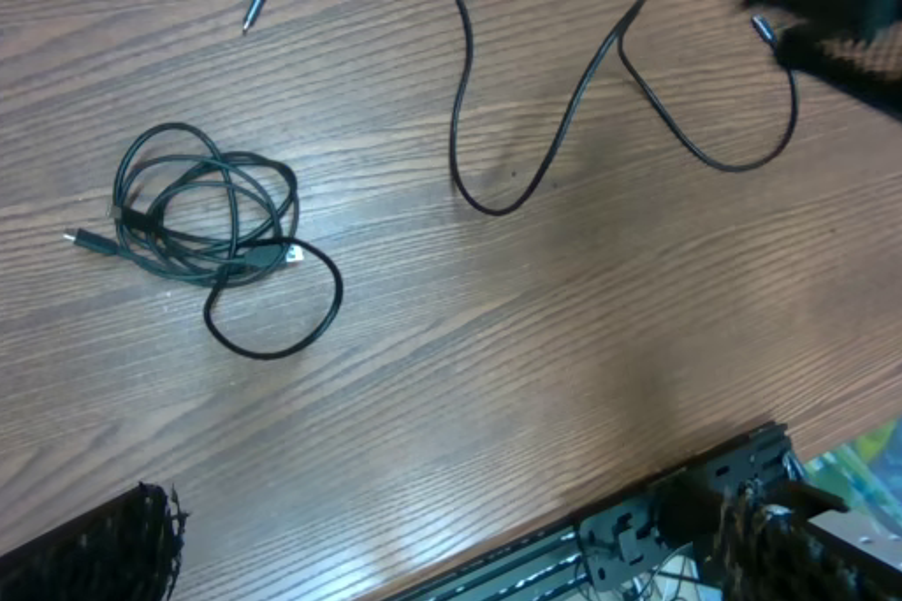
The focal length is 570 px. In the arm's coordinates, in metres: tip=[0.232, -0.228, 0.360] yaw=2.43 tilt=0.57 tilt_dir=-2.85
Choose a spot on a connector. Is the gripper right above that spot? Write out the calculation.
Connector: pixel (80, 238)
Spot straight below the gripper: (300, 365)
Error right in the image ≈ -0.150 m
Error up in the image ≈ 0.091 m
Image right, in the arm's axes = (cos(yaw), sin(yaw)) = (cos(2.43), sin(2.43)) = (-0.757, 0.653)
Image up, in the arm's axes = (-sin(yaw), cos(yaw)) = (-0.653, -0.757)
Move = error right * image right + error up * image up = -0.150 * (-0.757, 0.653) + 0.091 * (-0.653, -0.757) = (0.054, -0.167) m
Goal = tip + move = (0.232, -0.228) + (0.054, -0.167) = (0.286, -0.395) m
Distance to move = sqrt(0.054^2 + (-0.167)^2) = 0.176 m
Lined up (within 0.02 m)? 0.176 >= 0.02, so no
